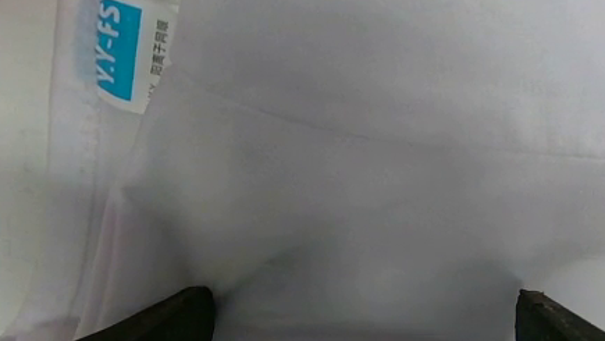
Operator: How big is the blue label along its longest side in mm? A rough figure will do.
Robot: 21 mm
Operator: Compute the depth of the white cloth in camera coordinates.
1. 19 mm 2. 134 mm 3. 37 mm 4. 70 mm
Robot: 2
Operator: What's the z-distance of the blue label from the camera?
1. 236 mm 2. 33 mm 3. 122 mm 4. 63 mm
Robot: 3
